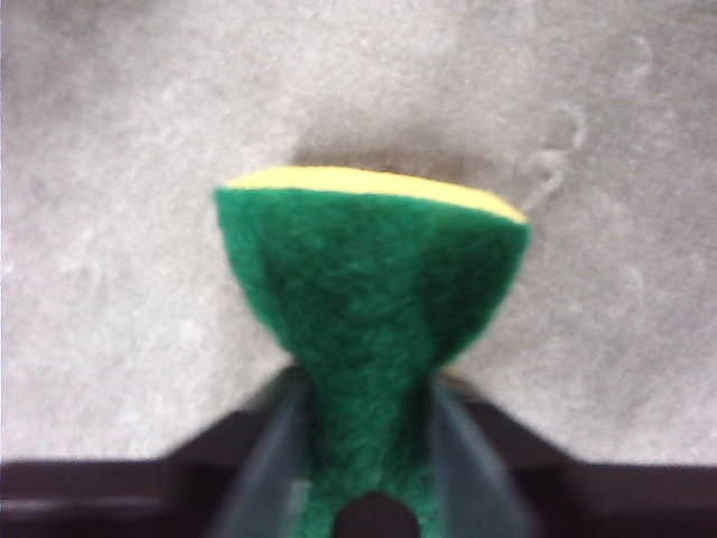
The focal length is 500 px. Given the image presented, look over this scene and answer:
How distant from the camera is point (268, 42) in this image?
0.134m

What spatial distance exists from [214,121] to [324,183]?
0.038 m

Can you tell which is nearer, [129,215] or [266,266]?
[266,266]

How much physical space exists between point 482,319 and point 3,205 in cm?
13.7

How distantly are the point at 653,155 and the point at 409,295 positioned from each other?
7.6cm

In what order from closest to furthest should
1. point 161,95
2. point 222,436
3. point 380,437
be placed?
point 222,436, point 380,437, point 161,95

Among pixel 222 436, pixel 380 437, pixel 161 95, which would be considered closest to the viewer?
pixel 222 436

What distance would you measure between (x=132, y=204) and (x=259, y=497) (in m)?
0.093

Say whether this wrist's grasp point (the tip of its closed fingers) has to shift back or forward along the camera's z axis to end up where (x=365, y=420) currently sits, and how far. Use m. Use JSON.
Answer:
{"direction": "back", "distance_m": 0.018}

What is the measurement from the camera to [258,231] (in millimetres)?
122

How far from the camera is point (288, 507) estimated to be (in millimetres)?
107

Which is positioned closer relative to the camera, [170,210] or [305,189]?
[305,189]

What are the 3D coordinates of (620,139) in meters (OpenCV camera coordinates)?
(0.066, -0.034, 0.133)

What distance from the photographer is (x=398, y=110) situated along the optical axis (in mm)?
135

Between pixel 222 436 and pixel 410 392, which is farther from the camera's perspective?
pixel 410 392

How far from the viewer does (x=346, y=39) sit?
5.24 inches

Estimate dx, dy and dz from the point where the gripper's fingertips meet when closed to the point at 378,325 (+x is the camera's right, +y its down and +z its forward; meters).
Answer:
(0.003, -0.013, -0.018)

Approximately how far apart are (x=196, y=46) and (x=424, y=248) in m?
0.082

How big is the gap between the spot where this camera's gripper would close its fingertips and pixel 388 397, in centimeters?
1.9

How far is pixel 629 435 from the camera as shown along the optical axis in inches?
5.68

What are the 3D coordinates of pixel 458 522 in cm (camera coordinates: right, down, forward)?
(1.8, 5.0, 9.9)

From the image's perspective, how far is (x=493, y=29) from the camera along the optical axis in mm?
131

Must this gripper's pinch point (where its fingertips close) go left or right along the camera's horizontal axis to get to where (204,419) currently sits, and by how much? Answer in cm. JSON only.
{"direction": "left", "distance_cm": 4.8}

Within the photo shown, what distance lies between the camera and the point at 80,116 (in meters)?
0.139

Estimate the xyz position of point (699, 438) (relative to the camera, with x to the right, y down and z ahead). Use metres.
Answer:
(0.094, 0.049, 0.143)

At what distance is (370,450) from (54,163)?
11.6 cm

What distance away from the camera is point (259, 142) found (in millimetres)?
138
